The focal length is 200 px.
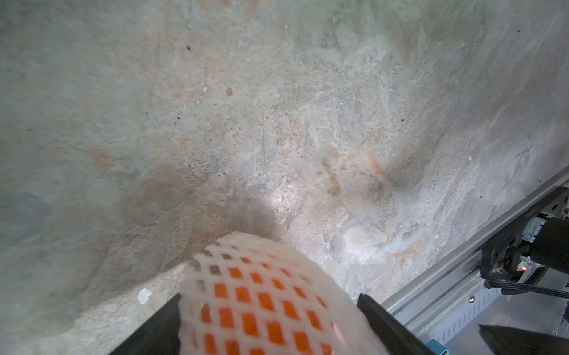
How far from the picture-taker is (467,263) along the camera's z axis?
0.251 metres

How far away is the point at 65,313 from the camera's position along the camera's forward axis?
9.7cm

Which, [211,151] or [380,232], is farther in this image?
[380,232]

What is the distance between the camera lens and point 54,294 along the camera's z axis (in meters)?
0.094

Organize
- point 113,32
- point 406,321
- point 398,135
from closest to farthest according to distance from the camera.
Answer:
point 113,32
point 398,135
point 406,321

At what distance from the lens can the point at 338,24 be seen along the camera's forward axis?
4.65 inches

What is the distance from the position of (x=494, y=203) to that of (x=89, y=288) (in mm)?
394

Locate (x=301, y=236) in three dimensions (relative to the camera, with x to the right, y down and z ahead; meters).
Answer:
(0.018, 0.034, 0.144)

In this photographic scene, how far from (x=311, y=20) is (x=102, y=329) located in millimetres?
195

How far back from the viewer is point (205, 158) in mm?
106

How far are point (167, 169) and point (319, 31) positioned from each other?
0.111 meters

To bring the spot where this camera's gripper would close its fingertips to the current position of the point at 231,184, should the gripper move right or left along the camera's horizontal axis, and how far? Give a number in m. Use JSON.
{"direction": "left", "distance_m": 0.026}

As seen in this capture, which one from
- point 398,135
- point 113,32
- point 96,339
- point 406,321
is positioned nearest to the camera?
point 113,32

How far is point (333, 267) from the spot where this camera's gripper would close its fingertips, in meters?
0.085

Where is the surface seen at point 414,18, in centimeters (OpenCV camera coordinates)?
(9.6, -11.0, 13.8)

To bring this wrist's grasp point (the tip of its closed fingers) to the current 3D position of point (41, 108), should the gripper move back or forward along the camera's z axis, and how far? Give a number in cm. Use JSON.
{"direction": "back", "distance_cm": 1.7}

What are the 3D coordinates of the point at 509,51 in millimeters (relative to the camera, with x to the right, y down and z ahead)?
(221, -120, 189)

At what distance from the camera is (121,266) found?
0.335 feet

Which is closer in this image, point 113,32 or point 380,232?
point 113,32

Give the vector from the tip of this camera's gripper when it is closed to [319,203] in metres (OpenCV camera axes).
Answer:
(0.031, -0.039, 0.048)

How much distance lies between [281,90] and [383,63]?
8.0 cm

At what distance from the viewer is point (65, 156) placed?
0.277 ft

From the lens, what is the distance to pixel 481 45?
172mm

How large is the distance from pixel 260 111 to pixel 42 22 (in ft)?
0.290

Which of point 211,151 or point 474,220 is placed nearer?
point 211,151

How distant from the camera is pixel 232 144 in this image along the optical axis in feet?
0.362

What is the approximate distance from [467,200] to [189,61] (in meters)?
0.293
